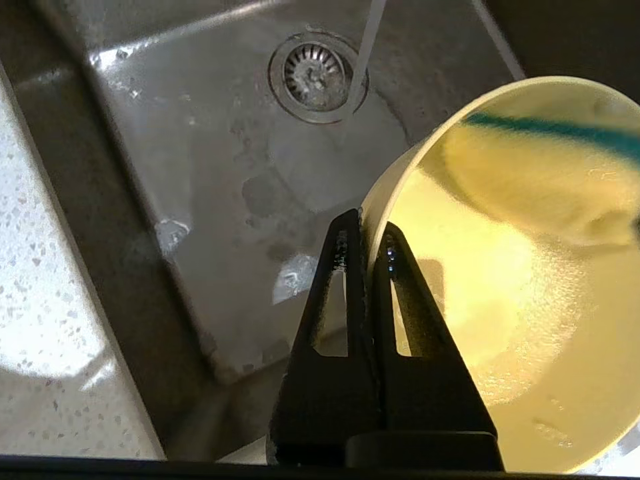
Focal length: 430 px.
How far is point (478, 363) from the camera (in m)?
0.182
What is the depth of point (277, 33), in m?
0.507
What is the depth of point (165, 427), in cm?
23.7
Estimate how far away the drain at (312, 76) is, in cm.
50.8
